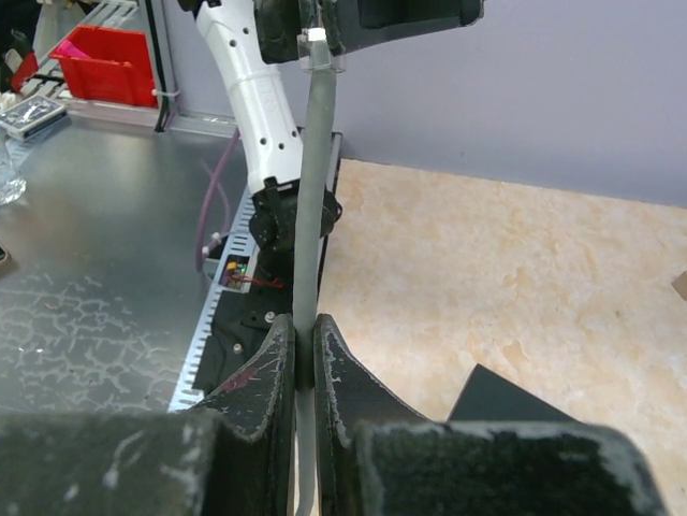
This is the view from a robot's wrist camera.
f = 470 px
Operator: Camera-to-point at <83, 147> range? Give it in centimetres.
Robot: 71.2
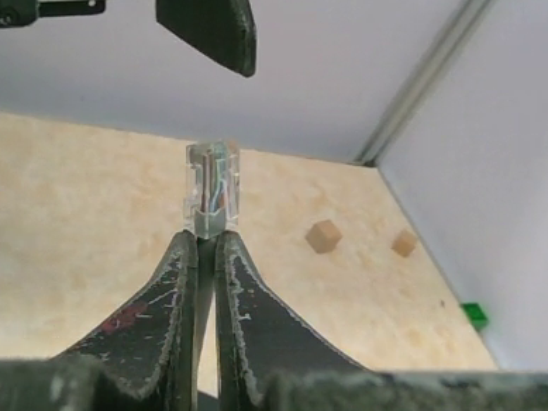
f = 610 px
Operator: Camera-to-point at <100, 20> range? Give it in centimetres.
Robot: 75.8
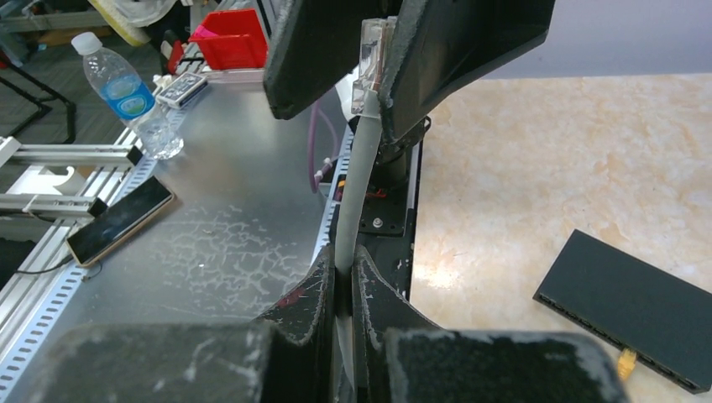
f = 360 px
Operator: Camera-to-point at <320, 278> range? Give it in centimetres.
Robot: 10.6
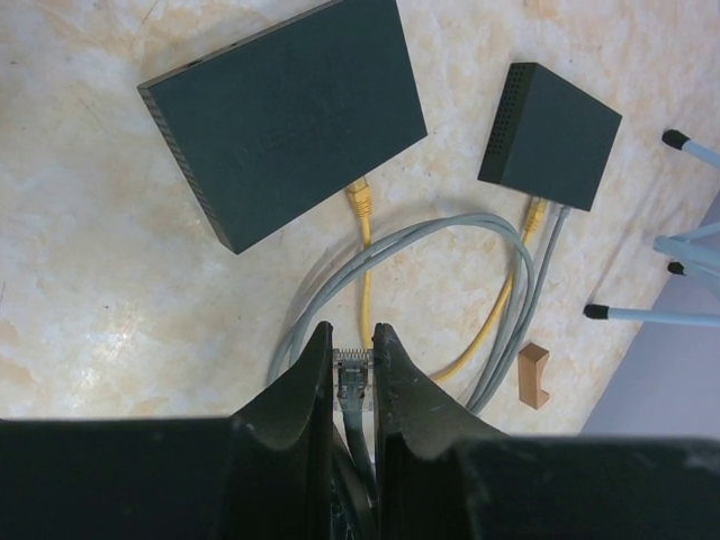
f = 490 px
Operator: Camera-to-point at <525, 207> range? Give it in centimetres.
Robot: 47.7
